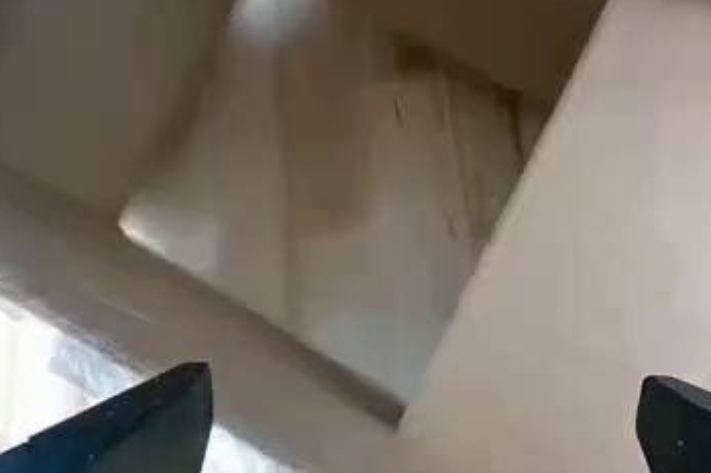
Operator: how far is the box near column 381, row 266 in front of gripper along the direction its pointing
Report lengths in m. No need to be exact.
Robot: 0.23
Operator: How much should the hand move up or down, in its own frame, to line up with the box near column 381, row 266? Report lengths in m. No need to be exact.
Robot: down: 0.05
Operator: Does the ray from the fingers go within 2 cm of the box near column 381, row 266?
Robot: no
